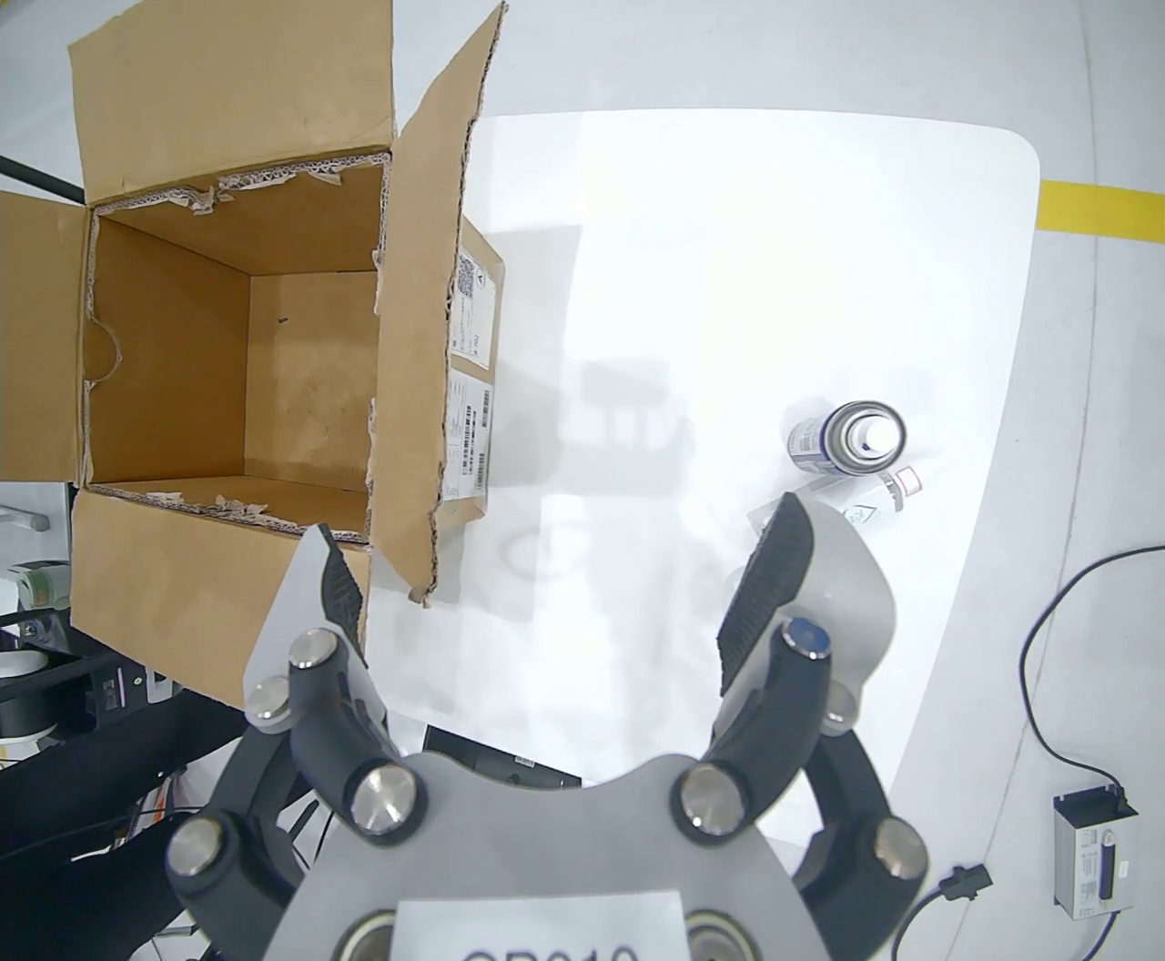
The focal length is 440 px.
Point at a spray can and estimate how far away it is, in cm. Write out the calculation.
Position in the image: (856, 439)
Endpoints: (846, 403), (846, 476)
Span in pixels = 476 − 403 = 73 px
True span ≈ 4.3 cm
Depth = focal length × true span / span in pixels = 440 × 4.3 / 73 = 25.9 cm
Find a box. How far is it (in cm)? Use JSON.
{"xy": [238, 111], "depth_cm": 26.5}
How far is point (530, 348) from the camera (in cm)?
39.7
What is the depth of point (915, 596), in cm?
32.7
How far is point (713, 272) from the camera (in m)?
0.351
